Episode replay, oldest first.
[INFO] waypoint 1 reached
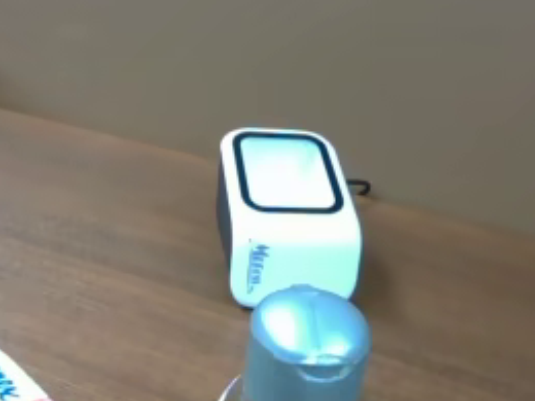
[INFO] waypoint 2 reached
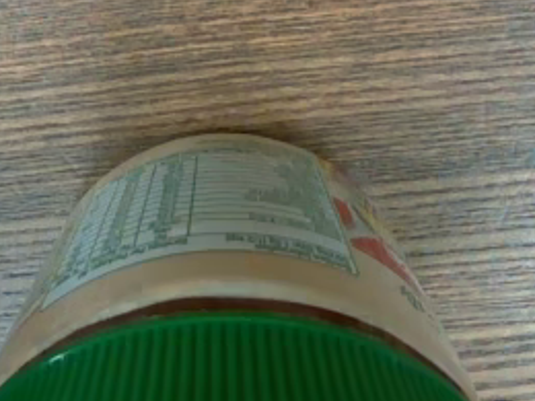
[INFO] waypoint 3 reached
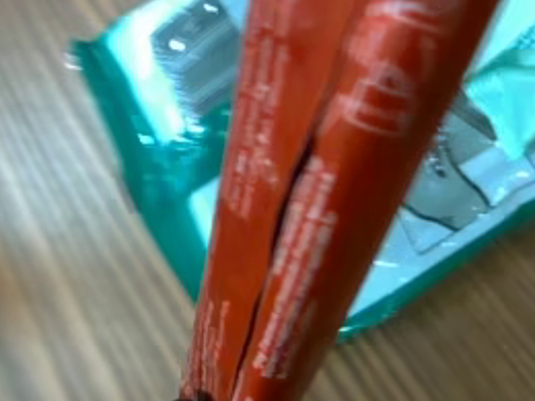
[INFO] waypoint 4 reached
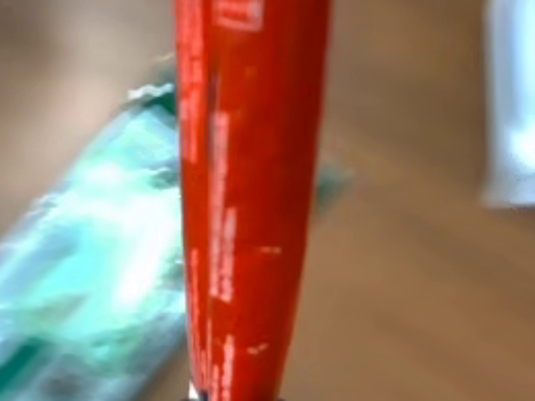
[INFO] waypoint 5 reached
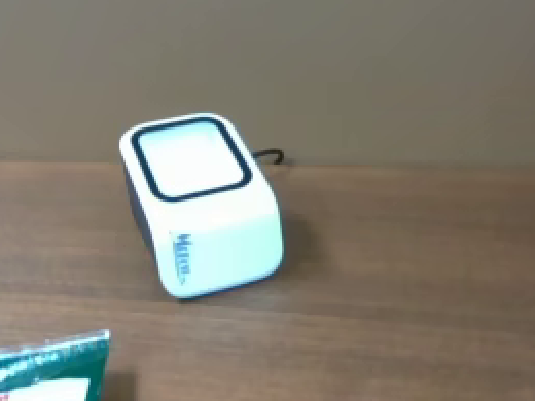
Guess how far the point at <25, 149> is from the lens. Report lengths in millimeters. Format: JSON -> {"estimate_mm": 688}
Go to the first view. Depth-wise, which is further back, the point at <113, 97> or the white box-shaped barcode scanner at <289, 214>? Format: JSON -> {"estimate": "point at <113, 97>"}
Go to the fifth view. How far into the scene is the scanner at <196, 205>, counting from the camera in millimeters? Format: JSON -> {"estimate_mm": 443}
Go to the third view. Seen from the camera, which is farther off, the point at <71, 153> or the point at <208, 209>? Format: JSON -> {"estimate": "point at <71, 153>"}
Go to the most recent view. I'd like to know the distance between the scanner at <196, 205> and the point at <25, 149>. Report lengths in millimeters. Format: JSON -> {"estimate_mm": 325}
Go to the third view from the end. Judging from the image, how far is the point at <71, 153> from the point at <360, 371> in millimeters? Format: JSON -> {"estimate_mm": 142}
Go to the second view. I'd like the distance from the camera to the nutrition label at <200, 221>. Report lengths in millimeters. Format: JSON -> {"estimate_mm": 86}
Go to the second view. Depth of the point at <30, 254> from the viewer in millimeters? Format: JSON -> {"estimate_mm": 131}
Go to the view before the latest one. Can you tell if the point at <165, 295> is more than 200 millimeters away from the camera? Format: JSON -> {"estimate": true}
